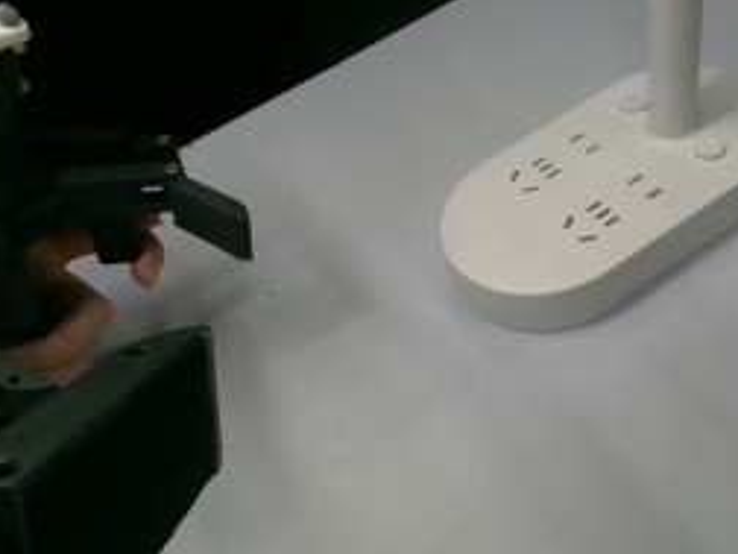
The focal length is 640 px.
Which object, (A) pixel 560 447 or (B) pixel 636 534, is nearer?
(B) pixel 636 534

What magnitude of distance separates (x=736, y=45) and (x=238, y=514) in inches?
15.10

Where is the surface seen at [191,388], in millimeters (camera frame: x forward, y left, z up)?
(88, 23, -15)

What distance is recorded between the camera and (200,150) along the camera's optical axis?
491 mm

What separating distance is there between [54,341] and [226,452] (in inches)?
3.65

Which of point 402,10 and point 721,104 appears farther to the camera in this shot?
point 402,10

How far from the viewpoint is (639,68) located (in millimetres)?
383

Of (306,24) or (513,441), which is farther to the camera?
(306,24)

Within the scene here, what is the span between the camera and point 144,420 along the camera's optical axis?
0.078 meters

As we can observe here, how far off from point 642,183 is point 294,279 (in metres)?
0.194

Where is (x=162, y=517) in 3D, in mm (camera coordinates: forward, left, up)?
(81, 25, -30)

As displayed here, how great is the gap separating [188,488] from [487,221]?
237 mm

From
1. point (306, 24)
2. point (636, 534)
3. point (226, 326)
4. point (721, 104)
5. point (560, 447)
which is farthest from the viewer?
point (306, 24)

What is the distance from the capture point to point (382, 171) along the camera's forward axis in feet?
1.325

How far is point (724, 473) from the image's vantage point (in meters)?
0.220

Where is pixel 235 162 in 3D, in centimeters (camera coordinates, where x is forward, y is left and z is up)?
(46.6, 9.1, 8.0)

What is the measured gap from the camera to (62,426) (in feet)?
0.231

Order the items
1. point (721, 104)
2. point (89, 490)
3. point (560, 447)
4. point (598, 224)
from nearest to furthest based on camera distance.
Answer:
point (89, 490)
point (560, 447)
point (598, 224)
point (721, 104)

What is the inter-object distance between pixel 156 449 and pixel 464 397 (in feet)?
0.705

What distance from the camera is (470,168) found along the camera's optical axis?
0.378 m

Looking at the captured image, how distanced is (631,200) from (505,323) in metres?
0.081

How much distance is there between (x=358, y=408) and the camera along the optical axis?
298mm

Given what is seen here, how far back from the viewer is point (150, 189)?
28.3 centimetres
